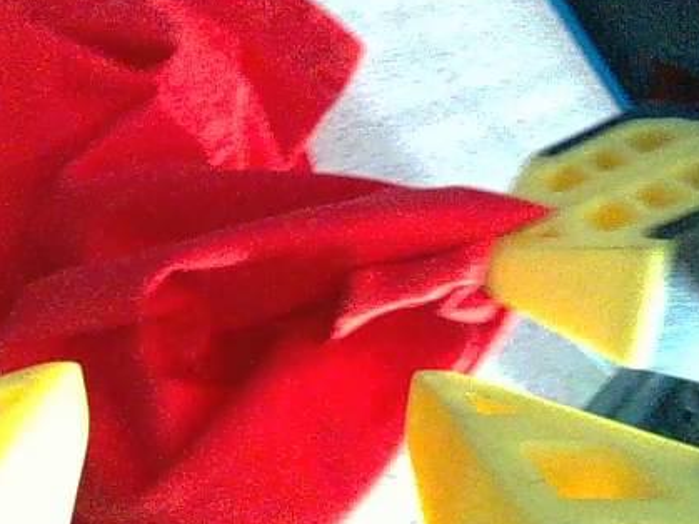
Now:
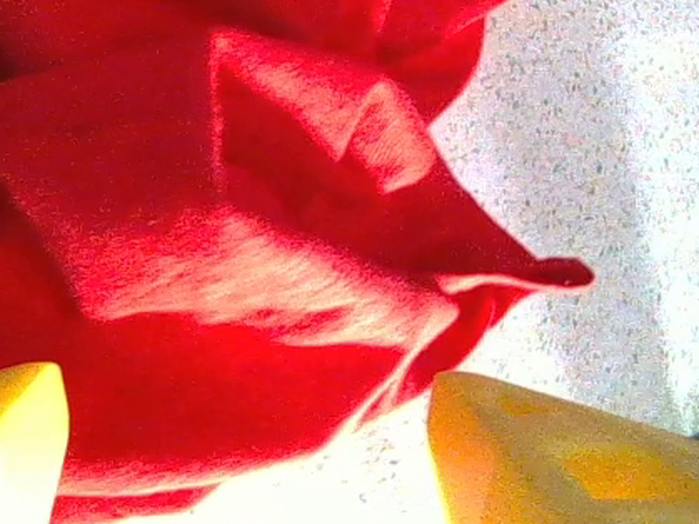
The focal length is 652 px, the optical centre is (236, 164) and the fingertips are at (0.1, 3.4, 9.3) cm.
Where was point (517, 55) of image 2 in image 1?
[345, 166]
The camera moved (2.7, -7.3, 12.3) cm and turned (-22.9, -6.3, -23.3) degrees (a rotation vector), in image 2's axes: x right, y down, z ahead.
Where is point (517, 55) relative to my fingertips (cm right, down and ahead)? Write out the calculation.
In image 1: (345, 166)
Lens distortion: small
With the camera's turn undone = (345, 166) rotated by (22.9, 6.3, 23.3) degrees = (475, -40)
Disparity in y = -40 − 55 = -95 px
Pixels from centre = -40 − 164 = -204 px
Depth = (focal length × move down − pixels from centre × move ahead) ÷ disparity = (652 × (-7.3) − (-204) × 12.3) ÷ (-95) = (-4759.6 − (-2509.2)) ÷ (-95) = -2250.4 ÷ (-95) = 23.7 cm
Right of the camera = (x − centre x) × depth ÷ focal length = (517 − 236) × 23.7 ÷ 652 = 10.2 cm
Down from the camera = (y − centre y) × depth ÷ focal length = (55 − 164) × 23.7 ÷ 652 = -4.0 cm
Offset = (right, down, depth) − fingertips = (10.2, -4.0, 23.7) − (0.1, 3.4, 9.3) = (10.1, -7.4, 14.4) cm
Is that point where the fingertips would close? no
